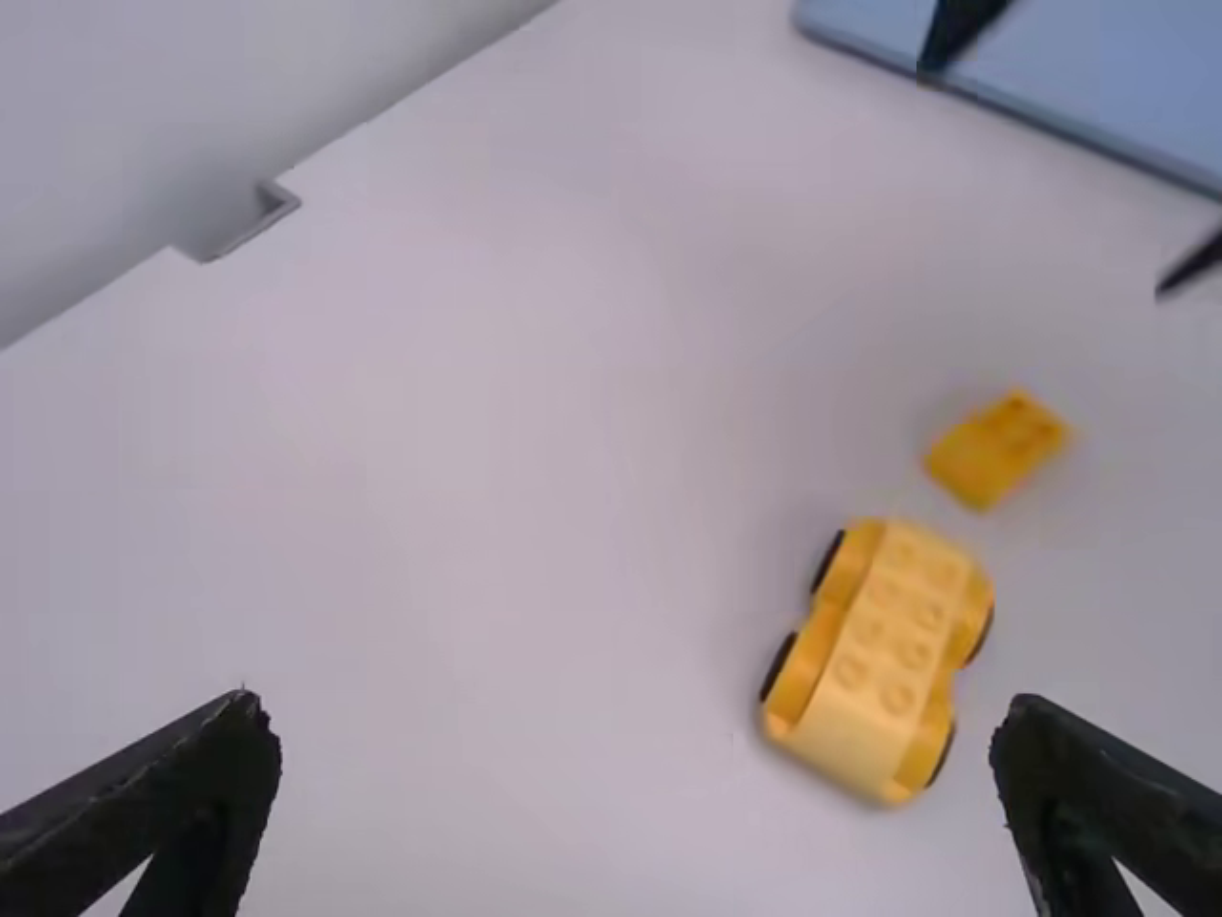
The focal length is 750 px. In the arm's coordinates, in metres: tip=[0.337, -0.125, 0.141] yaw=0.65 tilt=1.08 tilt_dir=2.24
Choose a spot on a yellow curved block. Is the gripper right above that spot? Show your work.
Yellow curved block: pixel (854, 698)
Going straight down, the gripper lands at: (652, 893)
Gap right in the picture ≈ 0.064 m
Gap up in the picture ≈ 0.049 m
Picture right, in the arm's axes = (cos(yaw), sin(yaw)) = (cos(0.65), sin(0.65)) = (0.796, 0.605)
Picture up, in the arm's axes = (-sin(yaw), cos(yaw)) = (-0.605, 0.796)
Move = gap right · picture right + gap up · picture up = 0.064 · (0.796, 0.605) + 0.049 · (-0.605, 0.796) = (0.021, 0.078) m
Goal = tip + move = (0.337, -0.125) + (0.021, 0.078) = (0.358, -0.047) m
Length of the move = √(0.021² + 0.078²) = 0.081 m
Lined up (within 0.02 m)? 0.081 ≥ 0.02, so no
